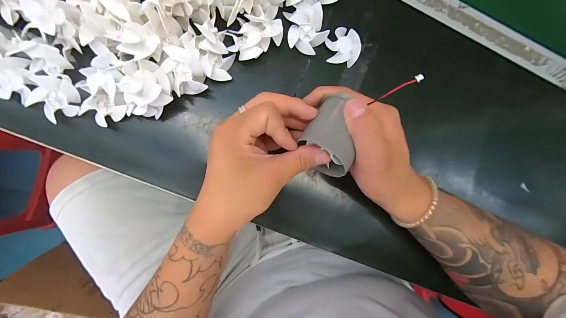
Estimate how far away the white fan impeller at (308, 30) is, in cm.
27.4
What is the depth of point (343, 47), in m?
0.276
